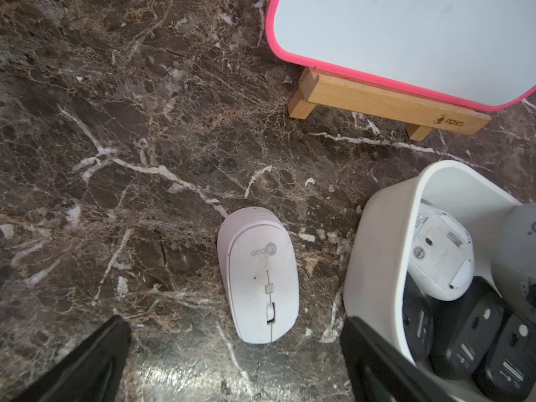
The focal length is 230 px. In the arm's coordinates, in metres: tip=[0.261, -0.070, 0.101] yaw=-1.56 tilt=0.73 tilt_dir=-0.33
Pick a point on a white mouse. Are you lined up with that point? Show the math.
White mouse: at (257, 258)
Spot straight below the gripper: (203, 293)
Error right in the image ≈ 0.033 m
Error up in the image ≈ 0.025 m
Image right, in the arm's axes = (cos(yaw), sin(yaw)) = (cos(-1.56), sin(-1.56)) = (0.011, -1.000)
Image up, in the arm's axes = (-sin(yaw), cos(yaw)) = (1.000, 0.011)
Move = error right * image right + error up * image up = 0.033 * (0.011, -1.000) + 0.025 * (1.000, 0.011) = (0.025, -0.033) m
New position = tip + move = (0.261, -0.070) + (0.025, -0.033) = (0.286, -0.103) m
Distance to move = sqrt(0.025^2 + (-0.033)^2) = 0.041 m
Lined up (within 0.02 m)? 0.041 >= 0.02, so no
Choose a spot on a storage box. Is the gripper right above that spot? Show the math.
Storage box: at (449, 186)
Spot straight below the gripper: (203, 293)
Error right in the image ≈ 0.210 m
Error up in the image ≈ 0.082 m
Image right, in the arm's axes = (cos(yaw), sin(yaw)) = (cos(-1.56), sin(-1.56)) = (0.011, -1.000)
Image up, in the arm's axes = (-sin(yaw), cos(yaw)) = (1.000, 0.011)
Move = error right * image right + error up * image up = 0.210 * (0.011, -1.000) + 0.082 * (1.000, 0.011) = (0.084, -0.209) m
New position = tip + move = (0.261, -0.070) + (0.084, -0.209) = (0.345, -0.279) m
Distance to move = sqrt(0.084^2 + (-0.209)^2) = 0.225 m
Lined up (within 0.02 m)? 0.225 >= 0.02, so no
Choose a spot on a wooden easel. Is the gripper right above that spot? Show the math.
Wooden easel: at (324, 88)
Spot straight below the gripper: (203, 293)
Error right in the image ≈ 0.078 m
Error up in the image ≈ 0.141 m
Image right, in the arm's axes = (cos(yaw), sin(yaw)) = (cos(-1.56), sin(-1.56)) = (0.011, -1.000)
Image up, in the arm's axes = (-sin(yaw), cos(yaw)) = (1.000, 0.011)
Move = error right * image right + error up * image up = 0.078 * (0.011, -1.000) + 0.141 * (1.000, 0.011) = (0.142, -0.076) m
New position = tip + move = (0.261, -0.070) + (0.142, -0.076) = (0.403, -0.146) m
Distance to move = sqrt(0.142^2 + (-0.076)^2) = 0.161 m
Lined up (within 0.02 m)? 0.161 >= 0.02, so no
